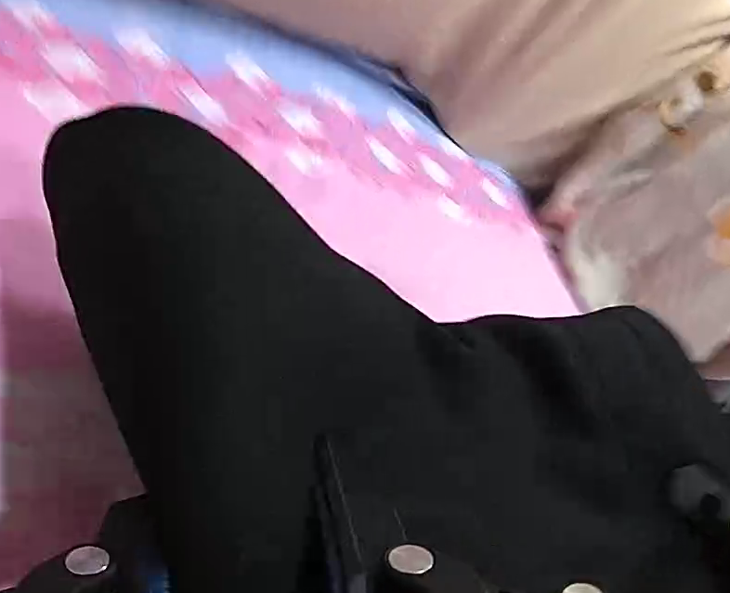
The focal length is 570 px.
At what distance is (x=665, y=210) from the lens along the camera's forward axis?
0.626 meters

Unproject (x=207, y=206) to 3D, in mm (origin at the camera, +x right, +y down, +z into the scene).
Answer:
(-37, -22, 132)

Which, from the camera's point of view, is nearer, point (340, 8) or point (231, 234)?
point (231, 234)

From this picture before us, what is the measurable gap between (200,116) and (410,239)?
194mm

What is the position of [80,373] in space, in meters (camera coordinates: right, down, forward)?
(-0.111, 0.031, 0.203)

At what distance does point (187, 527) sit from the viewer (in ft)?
0.293

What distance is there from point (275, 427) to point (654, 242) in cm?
65.6

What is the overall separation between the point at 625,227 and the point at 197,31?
1.748 ft

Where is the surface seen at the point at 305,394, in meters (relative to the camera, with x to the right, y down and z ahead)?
(-0.013, 0.022, 0.125)

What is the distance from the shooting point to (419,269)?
44.5cm

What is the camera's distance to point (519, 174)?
2.577 feet

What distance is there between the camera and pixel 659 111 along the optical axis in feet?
2.125

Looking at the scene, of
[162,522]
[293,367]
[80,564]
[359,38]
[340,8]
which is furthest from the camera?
[359,38]

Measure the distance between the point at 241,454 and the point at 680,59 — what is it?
0.786 meters

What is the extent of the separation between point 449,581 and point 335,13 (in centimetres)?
51.8

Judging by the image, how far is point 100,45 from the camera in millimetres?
372

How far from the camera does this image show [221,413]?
0.347 feet

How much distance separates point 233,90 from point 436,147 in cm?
28.9

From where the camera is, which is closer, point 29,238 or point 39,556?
point 39,556

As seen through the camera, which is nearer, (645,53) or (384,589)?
(384,589)

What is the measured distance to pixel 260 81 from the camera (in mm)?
486

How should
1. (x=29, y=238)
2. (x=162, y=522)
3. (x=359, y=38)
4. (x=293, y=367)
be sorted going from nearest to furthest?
(x=162, y=522)
(x=293, y=367)
(x=29, y=238)
(x=359, y=38)

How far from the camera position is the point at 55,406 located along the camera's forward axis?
186mm
